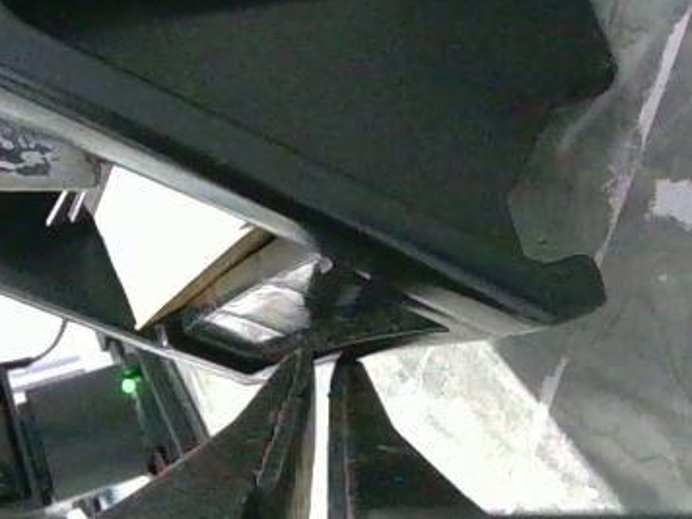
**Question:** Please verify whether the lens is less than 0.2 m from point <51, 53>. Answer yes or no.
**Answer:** yes

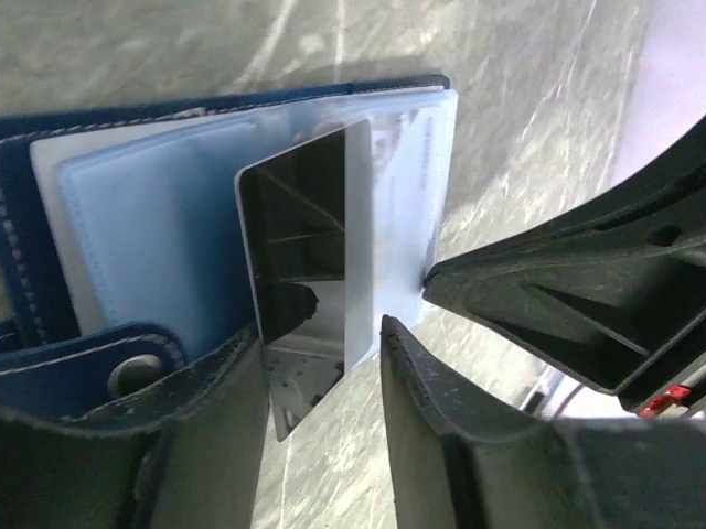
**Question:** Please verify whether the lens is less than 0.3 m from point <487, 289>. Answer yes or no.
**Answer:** yes

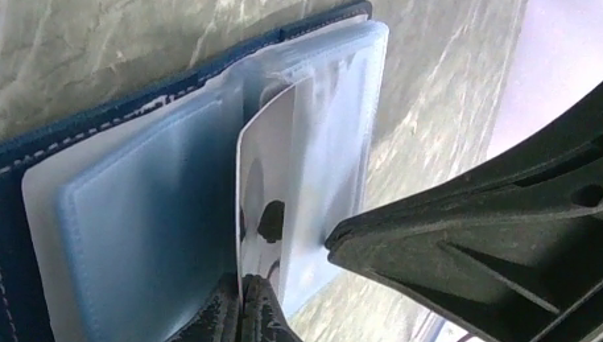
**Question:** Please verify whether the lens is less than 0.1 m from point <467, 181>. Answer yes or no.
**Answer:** no

